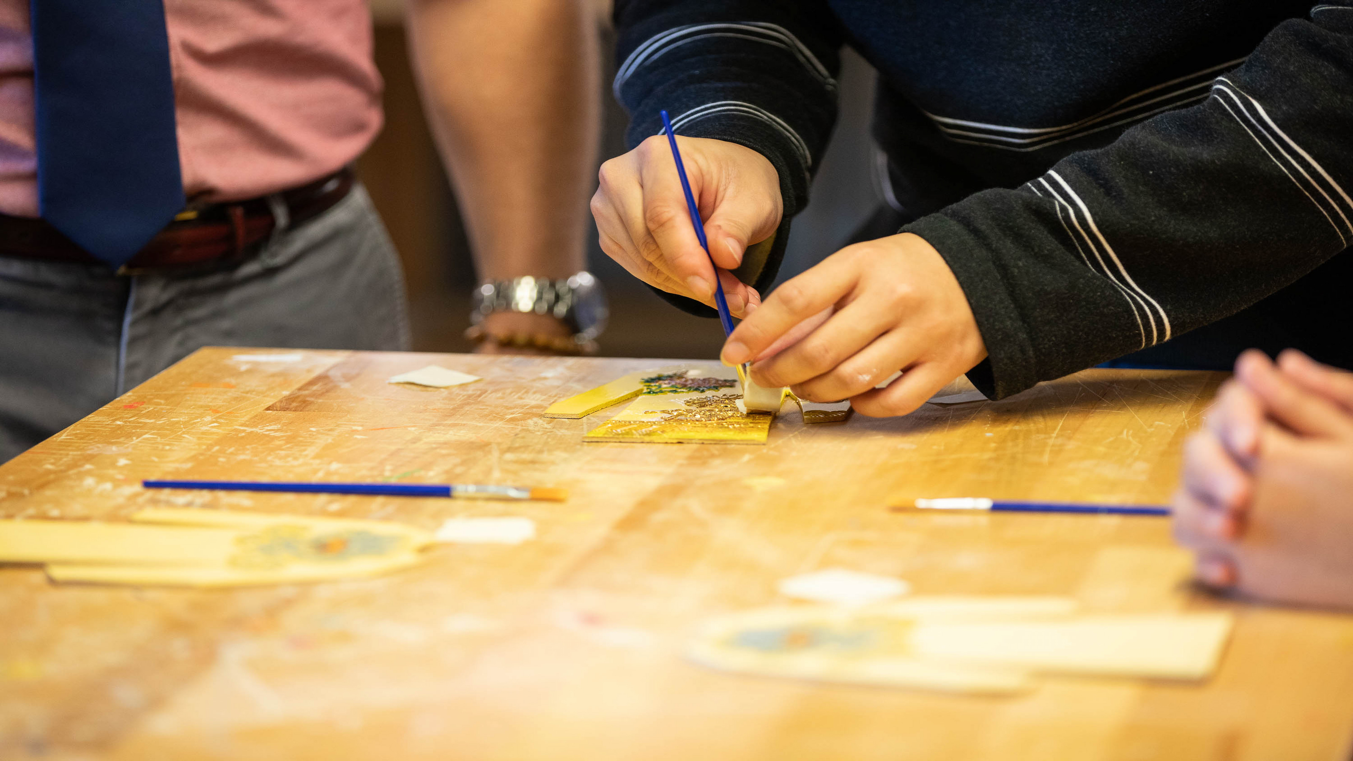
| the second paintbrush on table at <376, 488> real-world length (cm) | 16.2 |
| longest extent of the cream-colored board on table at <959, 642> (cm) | 16.1 |
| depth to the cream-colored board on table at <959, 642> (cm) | 44.1 |
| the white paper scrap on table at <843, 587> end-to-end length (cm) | 4.2 |
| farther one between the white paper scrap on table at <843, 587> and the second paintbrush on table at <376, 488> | second paintbrush on table |
